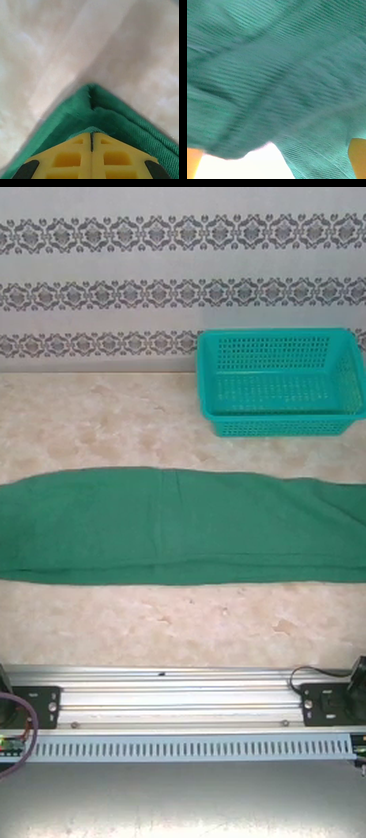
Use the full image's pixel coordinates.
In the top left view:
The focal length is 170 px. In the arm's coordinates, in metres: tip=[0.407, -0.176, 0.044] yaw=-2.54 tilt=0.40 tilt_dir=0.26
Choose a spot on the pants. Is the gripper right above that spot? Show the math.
Pants: pixel (96, 107)
Spot straight below the gripper: (106, 118)
Offset right in the picture ≈ -0.009 m
Offset up in the picture ≈ 0.006 m
Picture right, in the arm's axes = (cos(yaw), sin(yaw)) = (cos(-2.54), sin(-2.54)) = (-0.824, -0.566)
Picture up, in the arm's axes = (-sin(yaw), cos(yaw)) = (0.566, -0.824)
Move = offset right * picture right + offset up * picture up = -0.009 * (-0.824, -0.566) + 0.006 * (0.566, -0.824) = (0.011, 0.000) m
New position = tip + move = (0.407, -0.176) + (0.011, 0.000) = (0.418, -0.176) m
Length of the move = sqrt(0.011^2 + 0.000^2) = 0.011 m
Lined up (within 0.02 m)? 0.011 < 0.02, so yes
